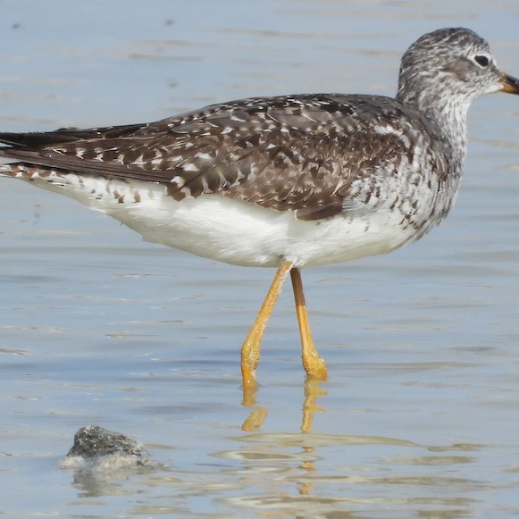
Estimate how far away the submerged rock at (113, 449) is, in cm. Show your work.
Edges: (71, 444), (154, 465)
Real span ≈ 34.3 cm
Span in the image = √((154 - 71)² + (465 - 444)²) = 86 px
Focal length ≈ 1730 px
Distance = focal length × real span / span in the image = 1730 × 34.3 / 86 = 690.0 cm
